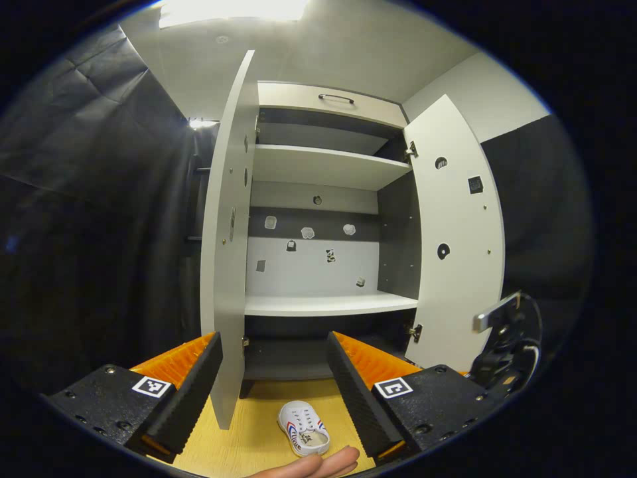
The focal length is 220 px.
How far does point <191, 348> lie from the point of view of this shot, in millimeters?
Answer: Around 99 mm
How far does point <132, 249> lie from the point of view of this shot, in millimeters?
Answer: Around 522 mm
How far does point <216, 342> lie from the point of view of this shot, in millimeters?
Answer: Around 120 mm
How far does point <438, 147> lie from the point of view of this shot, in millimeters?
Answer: Around 422 mm
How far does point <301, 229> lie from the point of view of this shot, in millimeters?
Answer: Around 721 mm
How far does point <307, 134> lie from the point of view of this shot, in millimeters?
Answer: Around 656 mm
